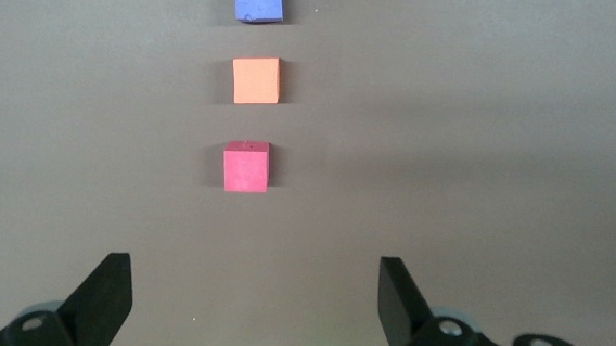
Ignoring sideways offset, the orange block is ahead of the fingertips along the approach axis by 16.2 inches.
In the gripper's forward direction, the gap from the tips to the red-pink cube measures 16.7 inches.
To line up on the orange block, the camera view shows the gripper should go up.
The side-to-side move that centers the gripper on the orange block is 1.0 inches left.
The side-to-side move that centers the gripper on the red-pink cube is 1.6 inches left.
